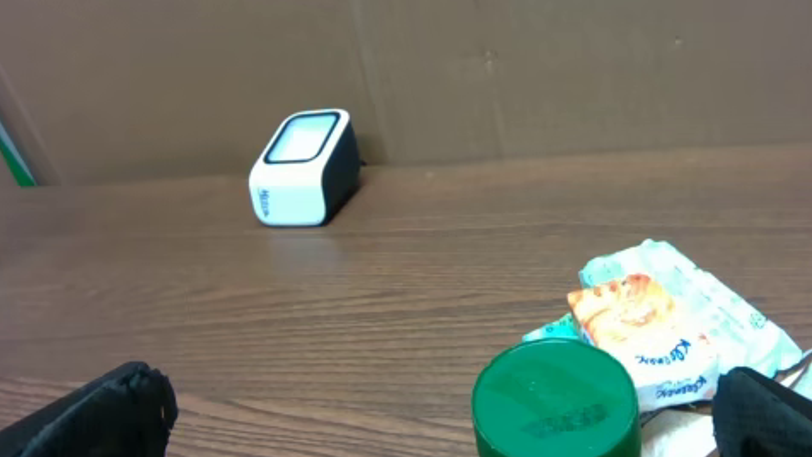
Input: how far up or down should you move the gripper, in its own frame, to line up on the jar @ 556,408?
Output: You'd move 0.093 metres down.
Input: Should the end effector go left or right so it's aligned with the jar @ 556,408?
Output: Right, I think.
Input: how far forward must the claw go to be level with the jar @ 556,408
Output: It's 0.086 metres.
